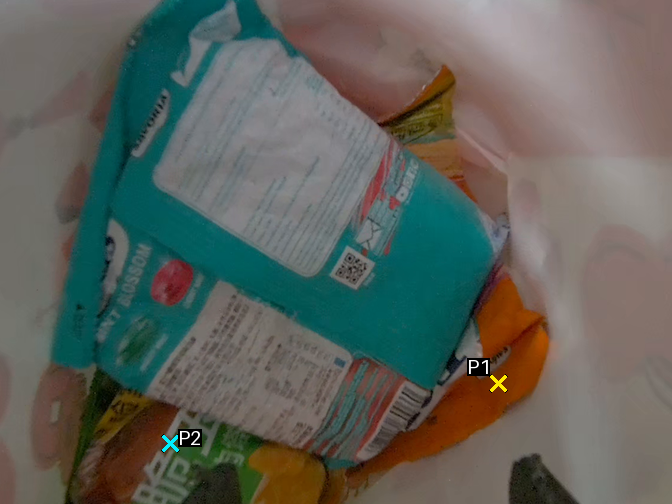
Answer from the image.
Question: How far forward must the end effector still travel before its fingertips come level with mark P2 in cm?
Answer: 3.3 centimeters

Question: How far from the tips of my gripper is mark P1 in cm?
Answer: 8.3 centimeters

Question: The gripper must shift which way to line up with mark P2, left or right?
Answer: left

